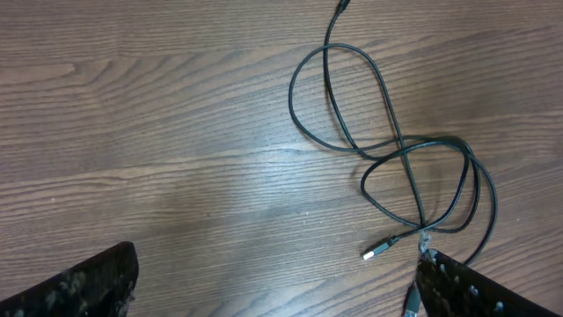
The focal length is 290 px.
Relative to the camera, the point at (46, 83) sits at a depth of 0.307m.
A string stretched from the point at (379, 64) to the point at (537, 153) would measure 0.253m.
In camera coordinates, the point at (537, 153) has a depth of 0.389m.
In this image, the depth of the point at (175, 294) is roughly 0.306m.
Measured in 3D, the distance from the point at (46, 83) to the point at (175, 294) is 0.268m.
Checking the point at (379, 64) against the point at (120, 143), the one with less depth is the point at (120, 143).
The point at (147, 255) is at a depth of 0.306m.
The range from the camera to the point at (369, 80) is 0.362m.
